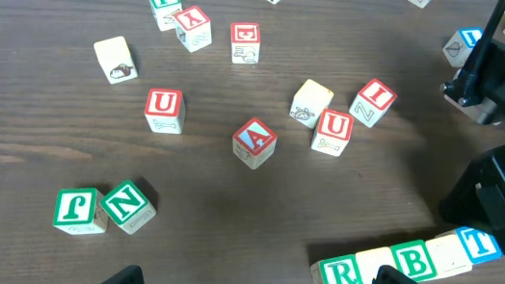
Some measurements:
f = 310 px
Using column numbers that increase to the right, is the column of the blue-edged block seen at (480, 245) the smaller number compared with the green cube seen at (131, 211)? no
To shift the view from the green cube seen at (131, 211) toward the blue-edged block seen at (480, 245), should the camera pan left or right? right
